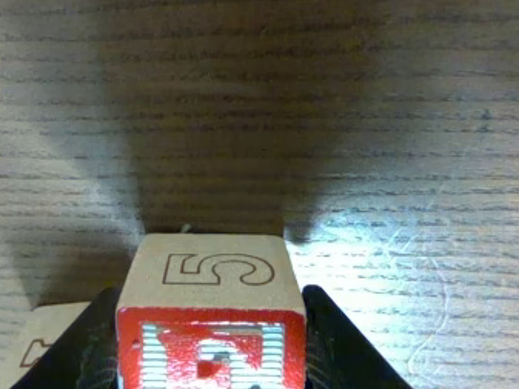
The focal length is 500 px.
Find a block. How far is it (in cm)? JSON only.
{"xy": [210, 308], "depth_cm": 7.8}
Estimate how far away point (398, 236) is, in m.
0.102
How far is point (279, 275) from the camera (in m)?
0.089
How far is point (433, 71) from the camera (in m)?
0.088
